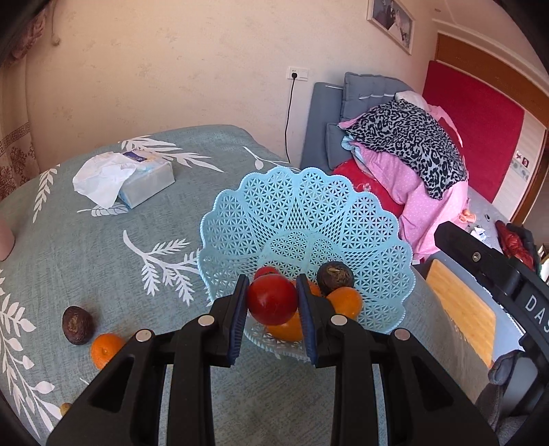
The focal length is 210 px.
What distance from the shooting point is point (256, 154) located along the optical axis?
42.8cm

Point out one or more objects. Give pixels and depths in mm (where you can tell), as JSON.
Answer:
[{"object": "orange", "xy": [105, 350]}, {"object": "light blue lattice basket", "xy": [343, 220], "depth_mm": 261}, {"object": "red fruit", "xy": [273, 300], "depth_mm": 100}, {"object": "dark brown fruit", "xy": [335, 273], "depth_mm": 200}, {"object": "tissue box", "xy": [144, 182], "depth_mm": 264}]

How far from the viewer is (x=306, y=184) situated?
26.5 centimetres

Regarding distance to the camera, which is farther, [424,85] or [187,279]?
[424,85]

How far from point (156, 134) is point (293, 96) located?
43.17 inches

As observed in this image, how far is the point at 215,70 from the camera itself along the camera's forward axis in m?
0.83

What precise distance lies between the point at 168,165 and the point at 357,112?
144.5cm

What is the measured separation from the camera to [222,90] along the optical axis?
0.93m

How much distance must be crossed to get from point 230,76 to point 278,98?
365 mm

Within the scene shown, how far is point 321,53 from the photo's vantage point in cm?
106.8

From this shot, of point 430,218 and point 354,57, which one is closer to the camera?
point 430,218

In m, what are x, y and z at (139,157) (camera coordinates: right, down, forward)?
(-0.213, -0.110, 0.278)

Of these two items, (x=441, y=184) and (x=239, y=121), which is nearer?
(x=441, y=184)

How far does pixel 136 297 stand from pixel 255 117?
1.23m

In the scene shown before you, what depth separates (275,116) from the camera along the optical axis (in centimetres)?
123.4

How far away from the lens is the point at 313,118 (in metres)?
1.35

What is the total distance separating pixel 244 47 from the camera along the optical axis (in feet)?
2.67

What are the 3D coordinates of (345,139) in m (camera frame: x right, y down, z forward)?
(0.486, -0.583, 1.265)
